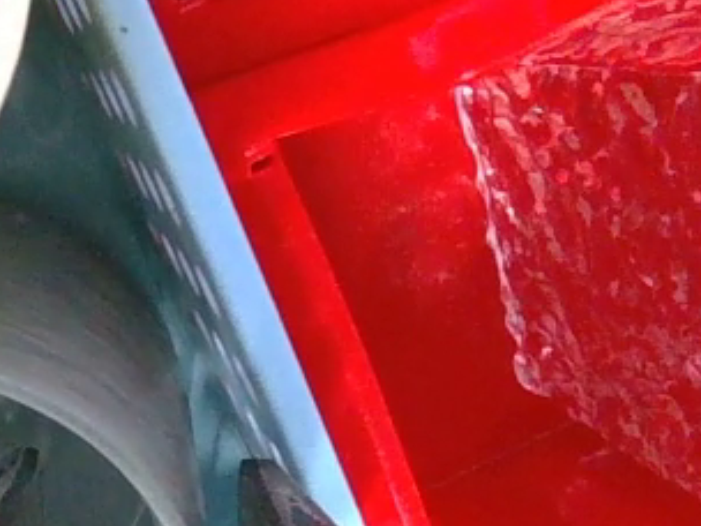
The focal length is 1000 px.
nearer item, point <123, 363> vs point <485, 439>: point <123, 363>
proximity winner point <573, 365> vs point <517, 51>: point <517, 51>
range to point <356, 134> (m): 0.213
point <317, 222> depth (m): 0.215
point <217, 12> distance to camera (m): 0.152
